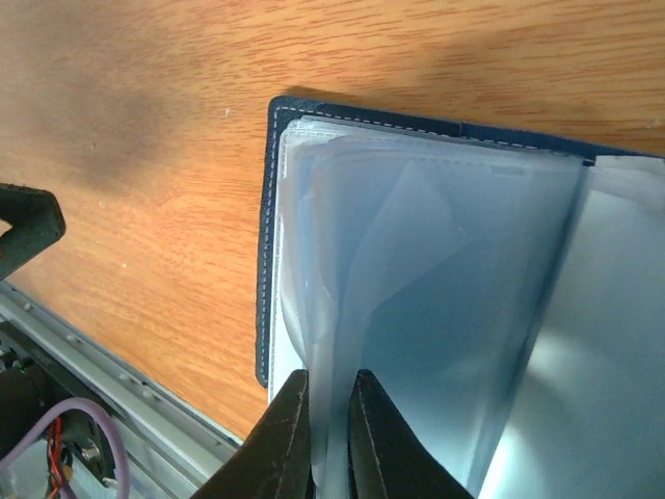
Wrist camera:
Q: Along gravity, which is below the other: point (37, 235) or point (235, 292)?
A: It's point (235, 292).
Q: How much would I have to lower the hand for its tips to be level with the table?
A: I'd estimate 1.2 inches.
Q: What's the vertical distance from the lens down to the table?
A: It's 3.7 inches up.
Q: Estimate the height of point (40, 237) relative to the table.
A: Its height is 2.0 inches.
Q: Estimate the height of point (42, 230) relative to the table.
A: It's 1.9 inches up.
